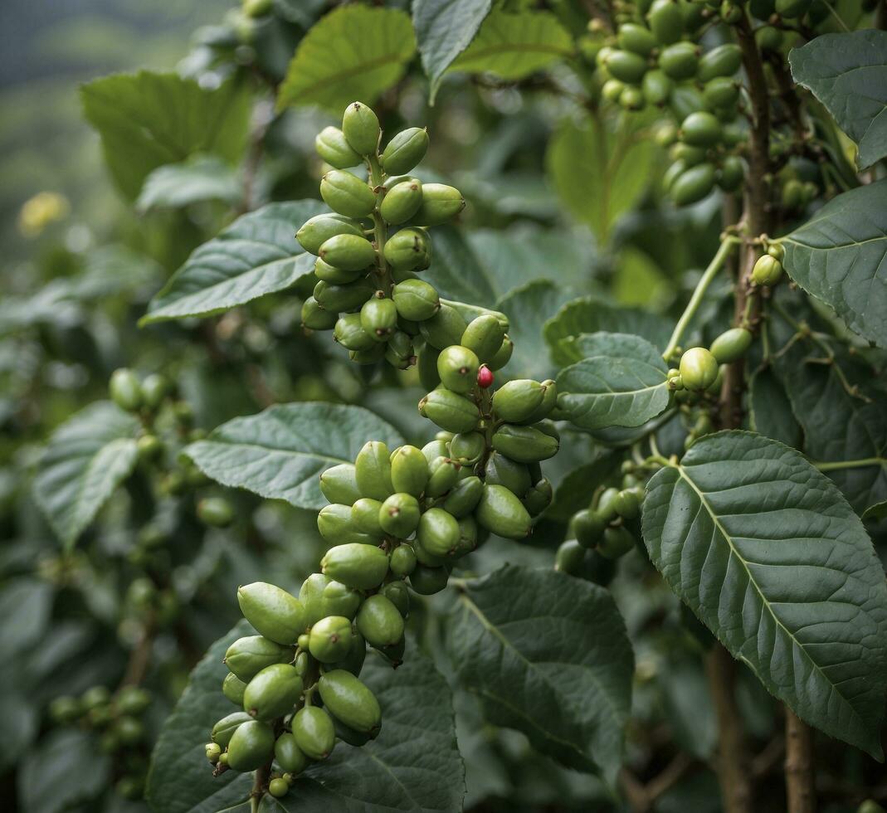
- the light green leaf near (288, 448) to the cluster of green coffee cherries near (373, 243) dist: 7 cm
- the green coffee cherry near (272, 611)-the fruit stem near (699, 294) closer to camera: the green coffee cherry
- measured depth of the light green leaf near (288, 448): 32 cm
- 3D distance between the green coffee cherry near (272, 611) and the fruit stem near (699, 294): 13 cm
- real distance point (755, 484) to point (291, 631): 11 cm
